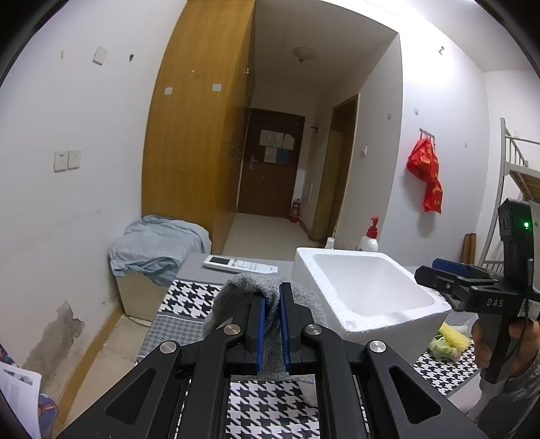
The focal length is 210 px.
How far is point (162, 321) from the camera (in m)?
0.32
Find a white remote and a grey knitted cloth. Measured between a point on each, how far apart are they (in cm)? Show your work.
White remote: pixel (218, 262), depth ≈ 52.8 cm
Grey knitted cloth: pixel (237, 293), depth ≈ 11.2 cm
Difference in the image plane ≈ 12.6 cm
Depth difference = 52.8 - 11.2 = 41.6 cm
Straight-line distance = √(difference in the image plane² + depth difference²) = √(12.6² + 41.6²) = 43.5 cm
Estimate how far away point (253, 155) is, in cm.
370.1
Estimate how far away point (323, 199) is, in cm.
294.2
